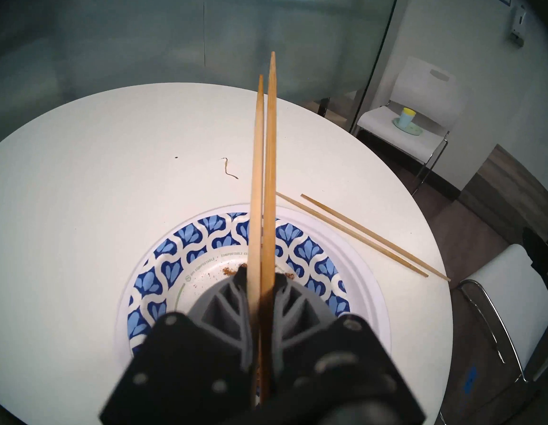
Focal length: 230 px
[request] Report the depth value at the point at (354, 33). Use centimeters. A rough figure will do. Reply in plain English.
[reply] The depth of the point at (354, 33) is 116 centimeters.
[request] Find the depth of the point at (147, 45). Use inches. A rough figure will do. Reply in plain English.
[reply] In camera coordinates, the point at (147, 45) has a depth of 24 inches.
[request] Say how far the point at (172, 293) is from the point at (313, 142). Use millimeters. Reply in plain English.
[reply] A string stretched from the point at (172, 293) to the point at (313, 142) would measure 385 millimeters.
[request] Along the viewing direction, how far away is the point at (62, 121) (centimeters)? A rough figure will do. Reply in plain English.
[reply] The depth of the point at (62, 121) is 42 centimeters.
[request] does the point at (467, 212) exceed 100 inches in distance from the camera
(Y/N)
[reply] N.
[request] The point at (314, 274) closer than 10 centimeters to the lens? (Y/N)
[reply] N.
